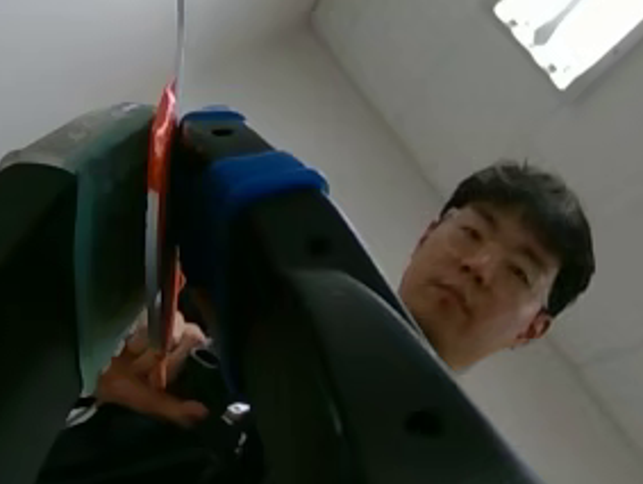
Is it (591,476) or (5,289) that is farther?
(591,476)

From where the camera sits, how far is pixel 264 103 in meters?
2.553

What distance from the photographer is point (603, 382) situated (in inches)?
98.77

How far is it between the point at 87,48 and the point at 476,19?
0.888 metres

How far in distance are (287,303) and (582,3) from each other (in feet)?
5.925

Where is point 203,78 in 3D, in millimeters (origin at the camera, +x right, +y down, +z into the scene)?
(-340, -469, 2505)

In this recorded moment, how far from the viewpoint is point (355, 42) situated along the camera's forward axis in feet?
8.054

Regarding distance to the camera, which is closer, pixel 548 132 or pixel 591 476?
pixel 548 132

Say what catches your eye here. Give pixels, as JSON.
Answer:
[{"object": "person", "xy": [498, 248]}]

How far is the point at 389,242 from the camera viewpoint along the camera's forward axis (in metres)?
2.580

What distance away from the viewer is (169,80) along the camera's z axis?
7.693ft

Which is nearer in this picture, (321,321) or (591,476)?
(321,321)

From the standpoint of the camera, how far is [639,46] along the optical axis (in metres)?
1.713

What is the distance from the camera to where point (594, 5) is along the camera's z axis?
1732 mm

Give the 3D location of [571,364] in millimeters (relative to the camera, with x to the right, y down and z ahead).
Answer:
(677, 327, 2551)

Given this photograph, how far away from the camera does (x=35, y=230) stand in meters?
0.089

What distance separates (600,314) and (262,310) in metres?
2.352

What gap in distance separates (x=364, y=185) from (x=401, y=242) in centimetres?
19.1
